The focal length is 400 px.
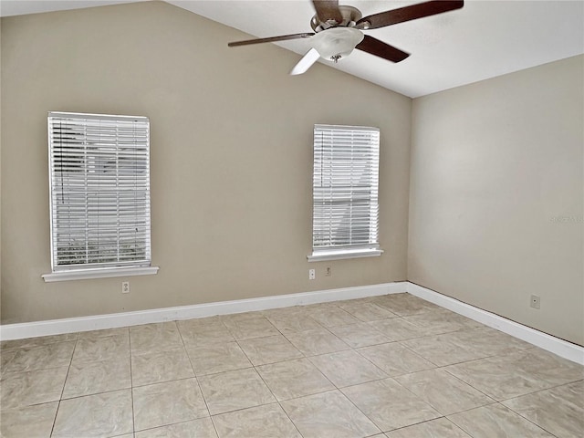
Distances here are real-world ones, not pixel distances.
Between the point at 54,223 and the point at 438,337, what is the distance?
11.5 ft

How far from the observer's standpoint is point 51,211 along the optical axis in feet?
11.4

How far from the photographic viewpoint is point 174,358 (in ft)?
10.3

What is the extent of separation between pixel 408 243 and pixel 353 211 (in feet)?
2.88

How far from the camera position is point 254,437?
7.20 feet

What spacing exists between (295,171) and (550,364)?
2813mm

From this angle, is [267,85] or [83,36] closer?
[83,36]

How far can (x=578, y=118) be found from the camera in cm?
306

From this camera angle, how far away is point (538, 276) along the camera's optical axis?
339 centimetres

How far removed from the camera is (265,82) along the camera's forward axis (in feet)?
13.5

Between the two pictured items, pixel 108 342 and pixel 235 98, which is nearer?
pixel 108 342

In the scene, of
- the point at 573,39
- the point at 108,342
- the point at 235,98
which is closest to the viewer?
the point at 573,39

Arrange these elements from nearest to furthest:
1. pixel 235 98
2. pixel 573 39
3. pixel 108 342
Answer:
pixel 573 39 < pixel 108 342 < pixel 235 98

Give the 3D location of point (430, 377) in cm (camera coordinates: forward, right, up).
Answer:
(288, 99, -113)

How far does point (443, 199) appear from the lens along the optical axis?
441cm

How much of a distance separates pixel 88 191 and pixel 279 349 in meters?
2.17

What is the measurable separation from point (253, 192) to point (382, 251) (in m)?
1.76

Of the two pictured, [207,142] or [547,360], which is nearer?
[547,360]

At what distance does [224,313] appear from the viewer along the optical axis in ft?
13.5

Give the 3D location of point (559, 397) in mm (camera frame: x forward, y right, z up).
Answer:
(2611, 1733, -1154)

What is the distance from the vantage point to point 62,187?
3480 millimetres

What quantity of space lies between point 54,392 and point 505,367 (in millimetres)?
3181

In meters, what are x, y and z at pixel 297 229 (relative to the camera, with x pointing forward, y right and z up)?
(4.38, 0.05, -0.11)
